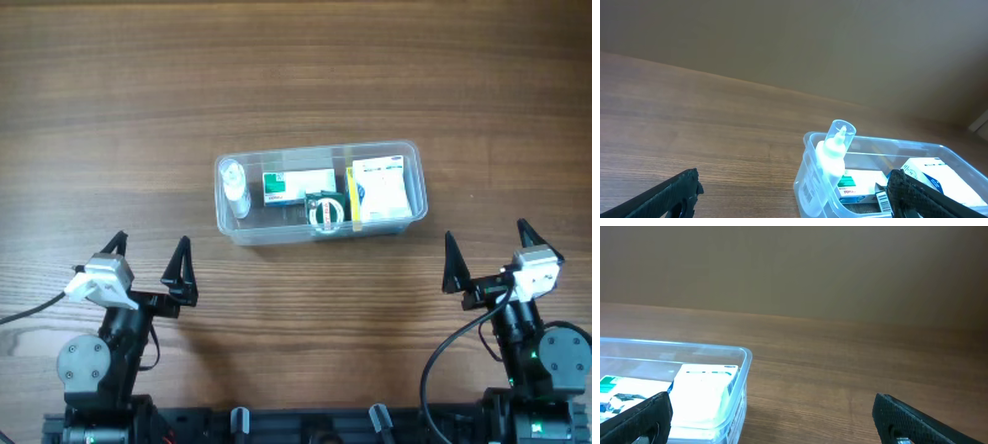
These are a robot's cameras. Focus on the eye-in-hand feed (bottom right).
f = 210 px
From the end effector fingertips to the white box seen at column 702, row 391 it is 18.0 cm.
